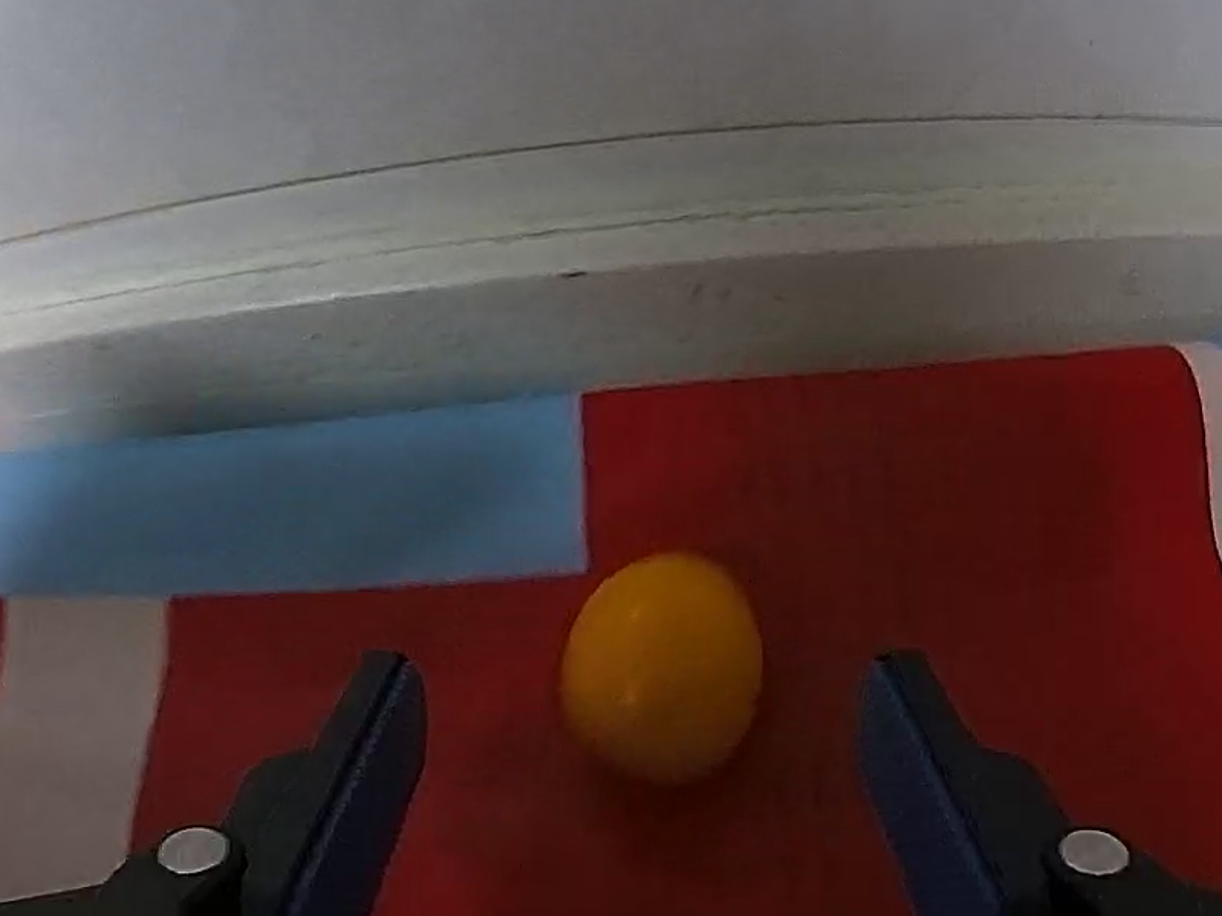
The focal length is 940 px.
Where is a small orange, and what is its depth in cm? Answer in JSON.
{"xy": [666, 647], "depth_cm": 13.6}
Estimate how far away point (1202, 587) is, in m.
0.158
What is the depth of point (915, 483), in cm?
17.1
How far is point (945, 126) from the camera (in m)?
0.176
